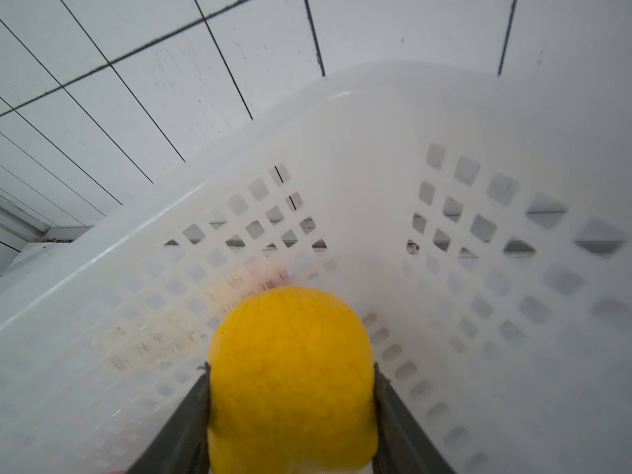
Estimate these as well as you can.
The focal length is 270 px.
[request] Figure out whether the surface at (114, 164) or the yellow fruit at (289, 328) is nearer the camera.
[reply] The yellow fruit at (289, 328)
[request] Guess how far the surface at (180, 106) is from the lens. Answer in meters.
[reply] About 0.177 meters
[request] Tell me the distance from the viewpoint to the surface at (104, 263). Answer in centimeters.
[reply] About 9.8 centimeters
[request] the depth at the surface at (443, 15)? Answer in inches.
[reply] About 4.6 inches
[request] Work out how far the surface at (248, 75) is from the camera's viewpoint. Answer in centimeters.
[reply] About 15.2 centimeters
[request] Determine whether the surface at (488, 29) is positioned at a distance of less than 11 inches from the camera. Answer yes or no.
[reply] Yes
